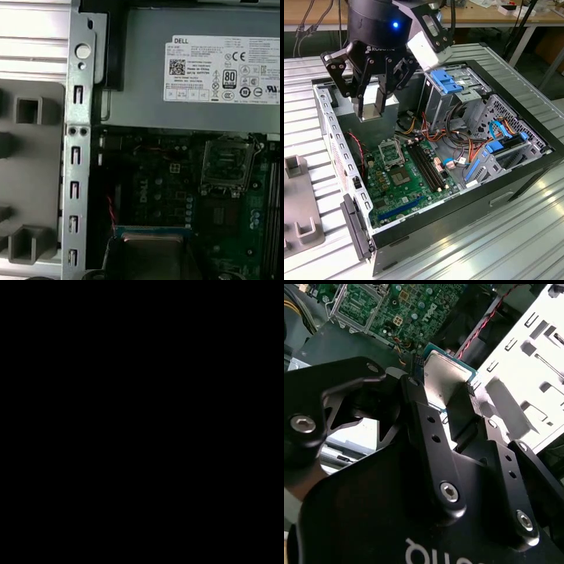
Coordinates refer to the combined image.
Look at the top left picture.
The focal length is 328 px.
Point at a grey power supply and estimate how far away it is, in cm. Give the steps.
Pixel: (217, 70)
Edges: (205, 129), (211, 7)
Span in pixels = sqrt((211 - 205)^2 + (129 - 7)^2) = 122 px
Physical span ≈ 7.8 cm
Depth = focal length * physical span / span in pixels = 328 * 7.8 / 122 = 21.0 cm
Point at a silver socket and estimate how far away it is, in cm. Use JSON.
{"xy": [230, 163], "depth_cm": 35.5}
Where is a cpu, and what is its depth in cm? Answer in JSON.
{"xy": [151, 267], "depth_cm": 15.7}
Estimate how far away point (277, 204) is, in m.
0.352
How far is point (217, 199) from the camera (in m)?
0.358
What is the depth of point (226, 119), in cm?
21.3
